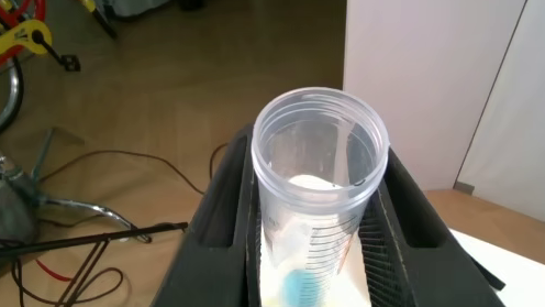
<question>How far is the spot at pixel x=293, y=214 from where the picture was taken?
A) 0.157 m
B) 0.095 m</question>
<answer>B</answer>
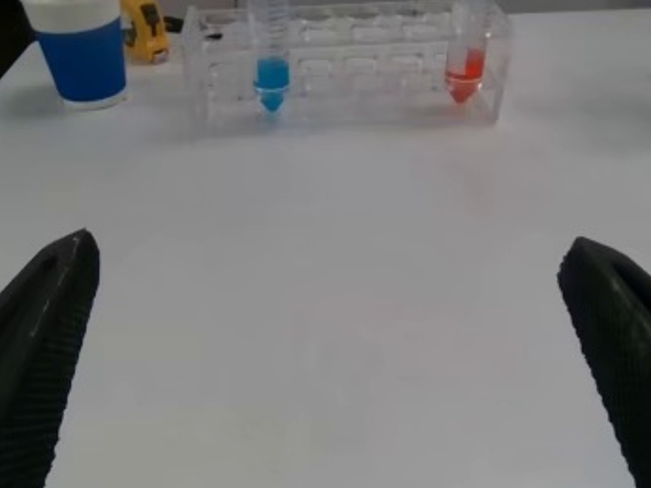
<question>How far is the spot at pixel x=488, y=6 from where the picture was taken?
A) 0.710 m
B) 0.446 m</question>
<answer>B</answer>
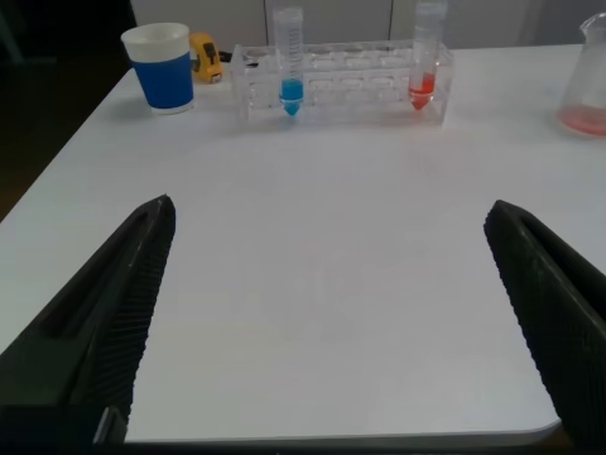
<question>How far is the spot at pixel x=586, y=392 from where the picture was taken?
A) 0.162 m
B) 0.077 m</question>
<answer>B</answer>
